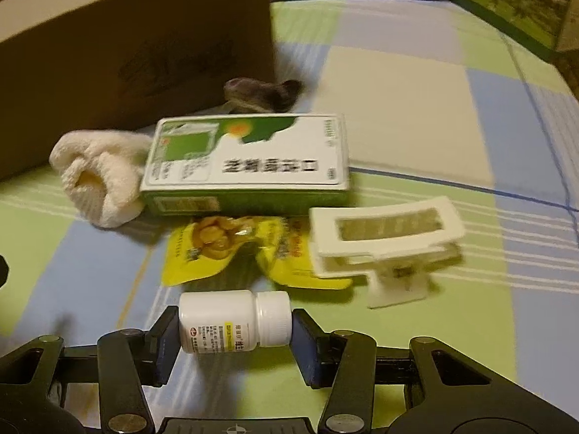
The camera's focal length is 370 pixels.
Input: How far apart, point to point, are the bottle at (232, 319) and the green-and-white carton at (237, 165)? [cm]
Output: 9.7 centimetres
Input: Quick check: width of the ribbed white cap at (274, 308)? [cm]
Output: 1.3 centimetres
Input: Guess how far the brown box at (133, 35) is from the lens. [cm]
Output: 22.8 centimetres
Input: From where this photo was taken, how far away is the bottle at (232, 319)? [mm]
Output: 133 millimetres
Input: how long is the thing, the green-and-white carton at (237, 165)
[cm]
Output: 11.4 centimetres
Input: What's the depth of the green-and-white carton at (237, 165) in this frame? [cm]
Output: 20.3 centimetres
